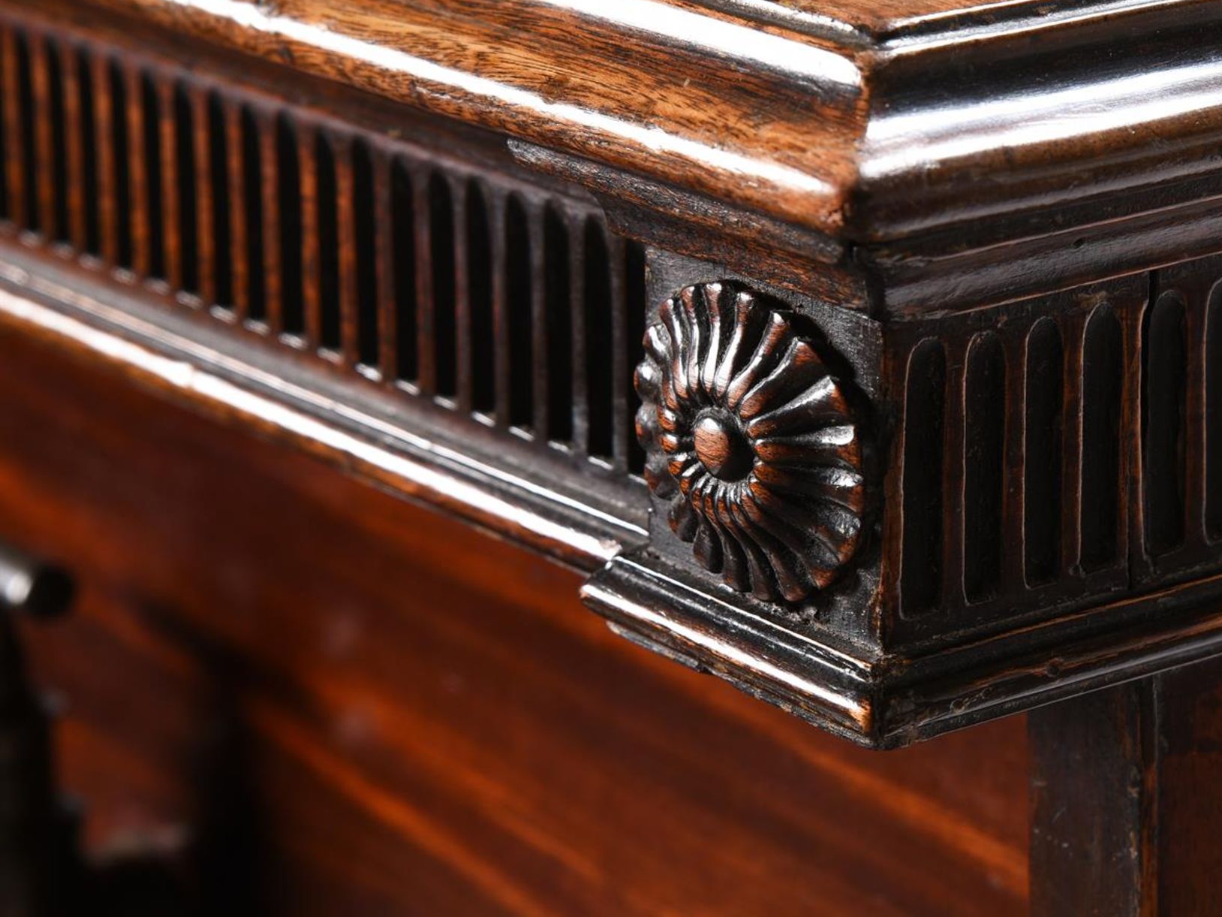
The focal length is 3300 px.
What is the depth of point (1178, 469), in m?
0.564
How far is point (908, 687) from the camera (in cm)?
53.6
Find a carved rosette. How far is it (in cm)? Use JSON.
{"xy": [748, 441], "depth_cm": 54.1}
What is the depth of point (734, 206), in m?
0.520
